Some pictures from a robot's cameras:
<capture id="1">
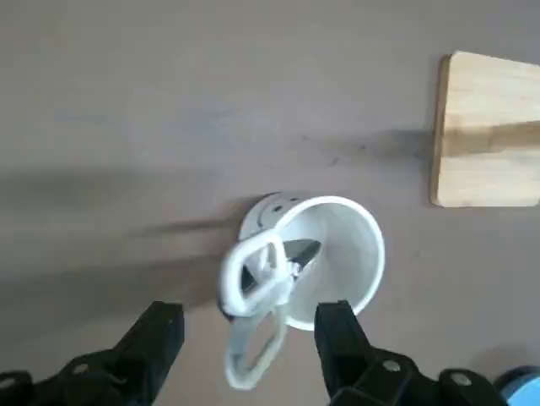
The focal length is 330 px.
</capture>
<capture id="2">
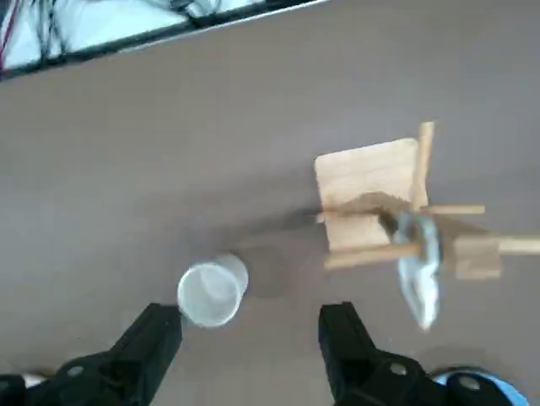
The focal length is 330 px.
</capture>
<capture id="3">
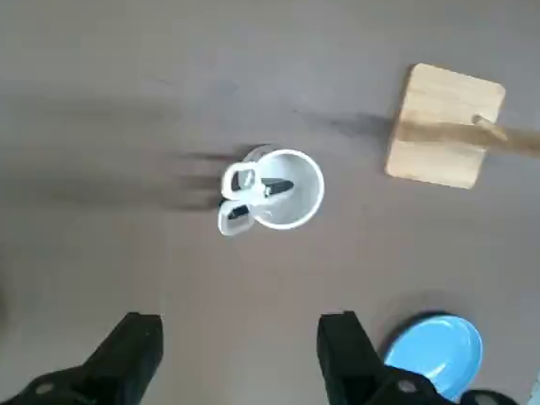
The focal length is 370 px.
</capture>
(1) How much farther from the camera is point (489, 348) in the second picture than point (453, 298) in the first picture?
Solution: 138 millimeters.
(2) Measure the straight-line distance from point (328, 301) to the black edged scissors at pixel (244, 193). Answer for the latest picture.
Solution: 283 millimeters.
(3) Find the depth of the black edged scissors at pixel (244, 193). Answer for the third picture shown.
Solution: 391 millimeters.
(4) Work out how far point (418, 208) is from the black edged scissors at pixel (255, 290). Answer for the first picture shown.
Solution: 242 millimeters.
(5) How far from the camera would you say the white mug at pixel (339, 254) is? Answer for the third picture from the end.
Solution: 270 millimeters.
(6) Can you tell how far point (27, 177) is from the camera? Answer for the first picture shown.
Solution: 235 millimeters.
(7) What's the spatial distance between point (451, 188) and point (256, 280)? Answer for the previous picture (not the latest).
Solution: 343 millimeters.
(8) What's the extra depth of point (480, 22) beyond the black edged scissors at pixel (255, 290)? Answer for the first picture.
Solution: 165 millimeters.
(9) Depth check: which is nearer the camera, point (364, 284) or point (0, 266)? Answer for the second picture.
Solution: Point (364, 284).
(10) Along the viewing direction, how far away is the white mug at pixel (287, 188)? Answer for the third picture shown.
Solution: 492 millimeters.
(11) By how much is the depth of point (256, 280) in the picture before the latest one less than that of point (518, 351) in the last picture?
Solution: 156 millimeters.
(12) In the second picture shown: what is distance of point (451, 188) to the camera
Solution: 498 millimeters.
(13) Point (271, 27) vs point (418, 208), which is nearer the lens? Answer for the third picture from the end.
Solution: Point (271, 27).
